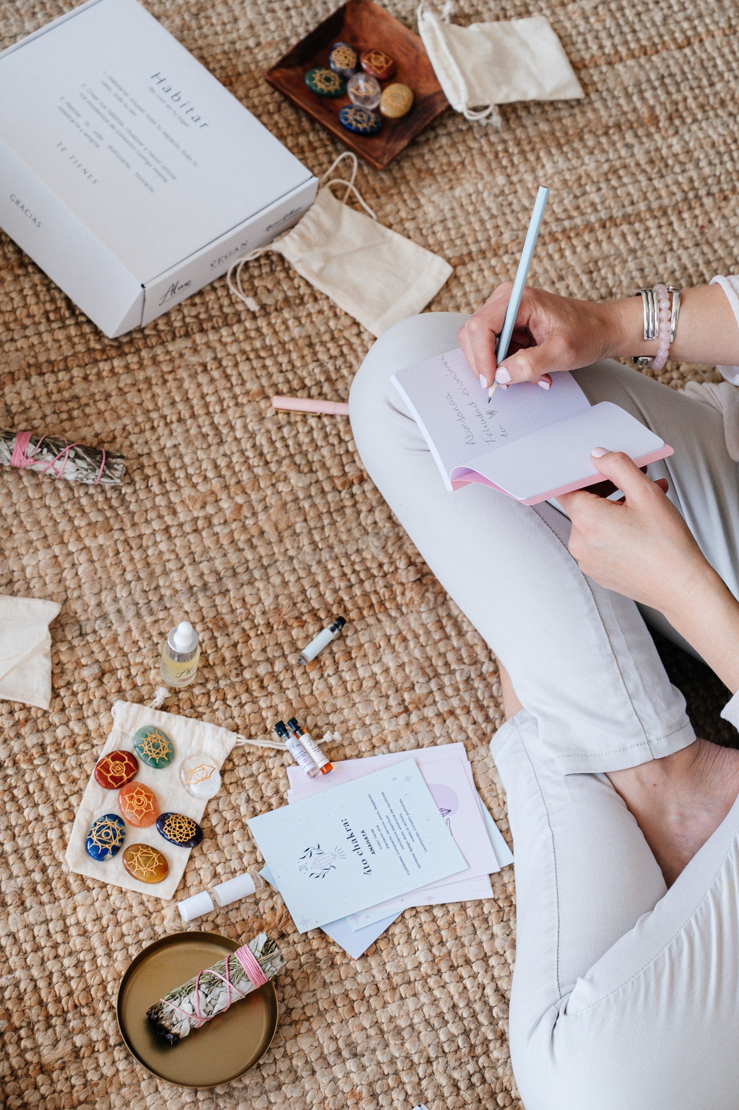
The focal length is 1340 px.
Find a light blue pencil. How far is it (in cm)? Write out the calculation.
Pixel: (520, 279)
Opposite edges: (489, 399), (542, 186)
Size in pixels = √((542 - 489)² + (399 - 186)²) = 219 px
Real size ≈ 14.6 cm
Depth = focal length × real size / size in pixels = 1340 × 14.6 / 219 = 89.3 cm
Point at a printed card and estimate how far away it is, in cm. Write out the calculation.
Pixel: (356, 846)
Opposite edges: (270, 868), (443, 821)
Size in pixels = √((443 - 270)² + (868 - 821)²) = 179 px
Real size ≈ 13.7 cm
Depth = focal length × real size / size in pixels = 1340 × 13.7 / 179 = 102.6 cm
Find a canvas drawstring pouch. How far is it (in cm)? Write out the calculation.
Pixel: (354, 260)
Opposite edges: (285, 233), (436, 291)
Size in pixels = √((436 - 285)² + (291 - 233)²) = 162 px
Real size ≈ 14.4 cm
Depth = focal length × real size / size in pixels = 1340 × 14.4 / 162 = 119.1 cm
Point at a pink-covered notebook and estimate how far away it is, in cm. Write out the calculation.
Pixel: (517, 431)
Opposite edges: (406, 404), (663, 457)
Size in pixels = √((663 - 406)² + (457 - 404)²) = 262 px
Real size ≈ 18.3 cm
Depth = focal length × real size / size in pixels = 1340 × 18.3 / 262 = 93.6 cm
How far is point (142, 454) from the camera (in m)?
1.119
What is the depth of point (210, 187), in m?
1.108
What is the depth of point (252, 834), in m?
1.022
